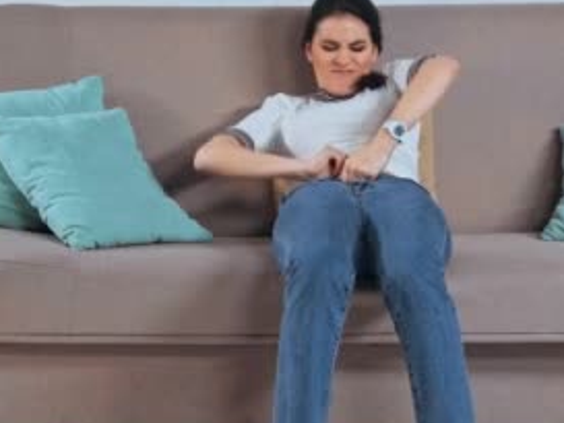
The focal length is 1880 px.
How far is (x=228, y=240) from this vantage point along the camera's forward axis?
169 inches

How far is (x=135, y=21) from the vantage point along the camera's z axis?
180 inches

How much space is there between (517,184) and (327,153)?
0.69m

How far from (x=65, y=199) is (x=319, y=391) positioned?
820mm

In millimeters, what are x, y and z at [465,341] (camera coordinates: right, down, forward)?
(382, 271, 3902)

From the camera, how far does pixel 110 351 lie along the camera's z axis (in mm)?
3953

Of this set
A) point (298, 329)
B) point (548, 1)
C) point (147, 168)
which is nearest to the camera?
point (298, 329)

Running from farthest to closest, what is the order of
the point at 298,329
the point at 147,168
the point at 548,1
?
1. the point at 548,1
2. the point at 147,168
3. the point at 298,329

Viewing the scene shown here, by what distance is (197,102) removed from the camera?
4495 mm

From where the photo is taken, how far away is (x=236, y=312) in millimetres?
3865

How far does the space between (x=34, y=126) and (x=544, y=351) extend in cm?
122

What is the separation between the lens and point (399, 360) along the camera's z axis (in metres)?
3.99

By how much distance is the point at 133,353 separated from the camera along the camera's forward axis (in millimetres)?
3956

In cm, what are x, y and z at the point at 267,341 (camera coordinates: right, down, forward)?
(-3, 27, 387)

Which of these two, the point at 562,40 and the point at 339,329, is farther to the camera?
the point at 562,40

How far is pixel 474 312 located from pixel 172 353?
2.10 feet

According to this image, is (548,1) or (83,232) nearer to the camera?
(83,232)

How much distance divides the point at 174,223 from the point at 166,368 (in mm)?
338

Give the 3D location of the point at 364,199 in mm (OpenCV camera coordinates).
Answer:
(170, -25, 3862)

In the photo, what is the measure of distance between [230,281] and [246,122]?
0.49 m

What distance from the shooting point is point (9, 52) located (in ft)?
14.8

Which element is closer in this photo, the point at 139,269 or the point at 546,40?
the point at 139,269

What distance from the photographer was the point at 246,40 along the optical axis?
454 centimetres
